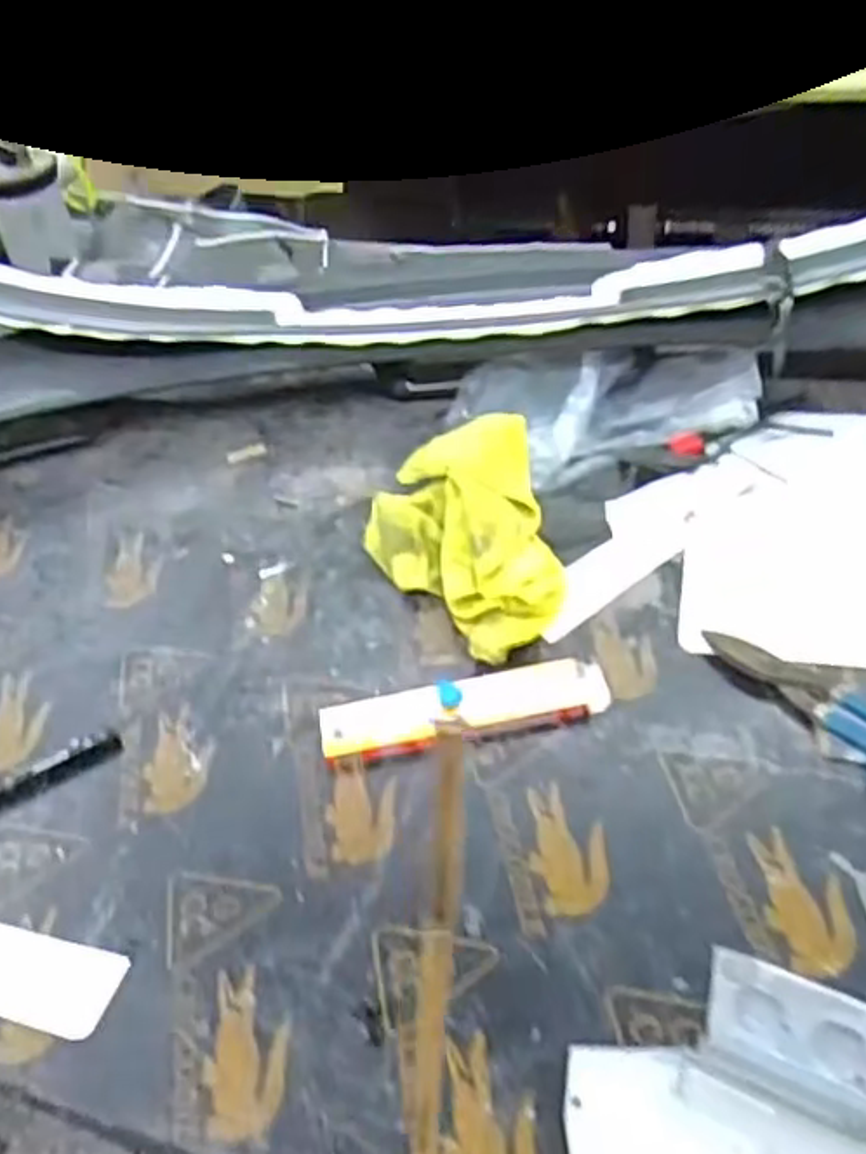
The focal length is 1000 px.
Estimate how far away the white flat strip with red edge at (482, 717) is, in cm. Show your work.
Opposite edges: (320, 737), (607, 682)
Physical size ≈ 24.5 cm
Apparent size = √((607 - 320)² + (737 - 682)²) = 292 px
Distance = focal length × physical size / apparent size = 1000 × 24.5 / 292 = 83.9 cm
